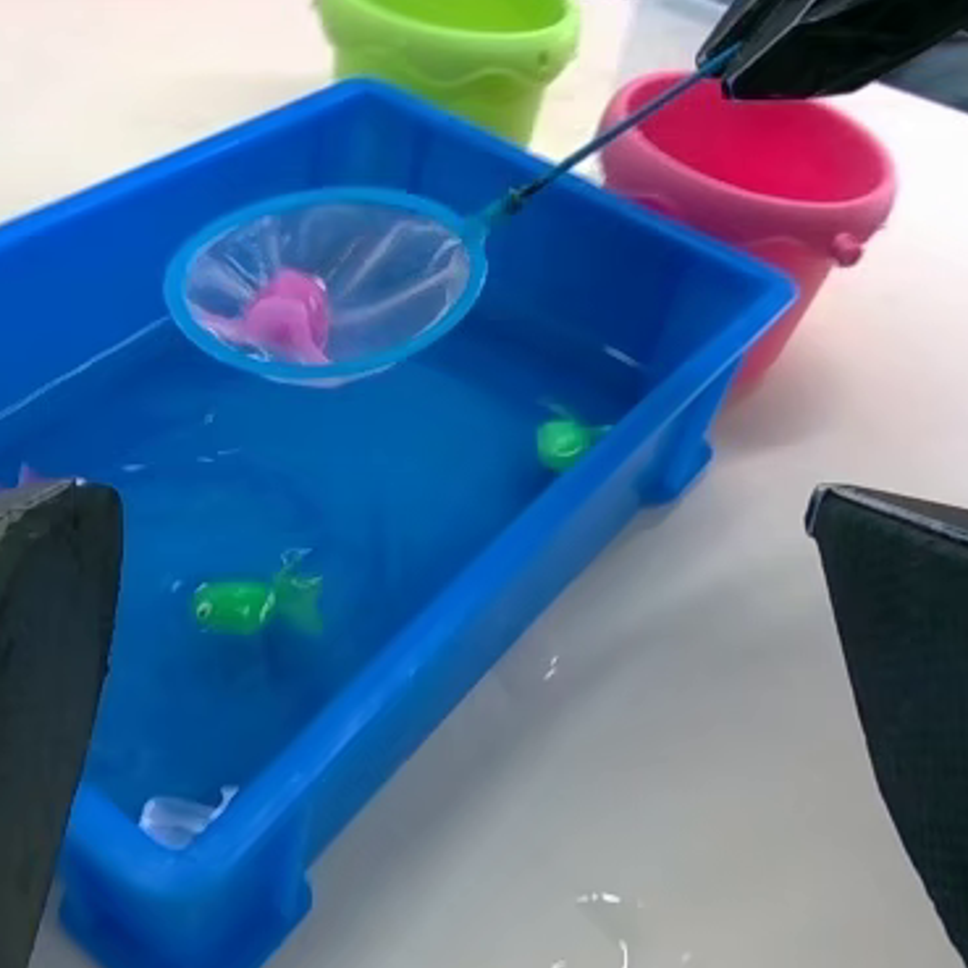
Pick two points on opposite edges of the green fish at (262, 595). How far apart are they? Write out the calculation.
Physical size ≈ 3.3 cm
Edges: (192, 598), (318, 593)
Apparent size = √((318 − 192)² + (598 − 593)²) = 126 px
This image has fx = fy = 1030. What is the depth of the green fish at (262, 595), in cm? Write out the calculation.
Depth = focal length × physical size ÷ apparent size = 1030 × 3.3 ÷ 126 = 27.0 cm
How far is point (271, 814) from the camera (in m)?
0.177
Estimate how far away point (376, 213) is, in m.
0.289
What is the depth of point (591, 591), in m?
0.311
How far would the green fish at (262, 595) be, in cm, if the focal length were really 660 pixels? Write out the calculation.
Depth = focal length × physical size ÷ apparent size = 660 × 3.3 ÷ 126 = 17.3 cm
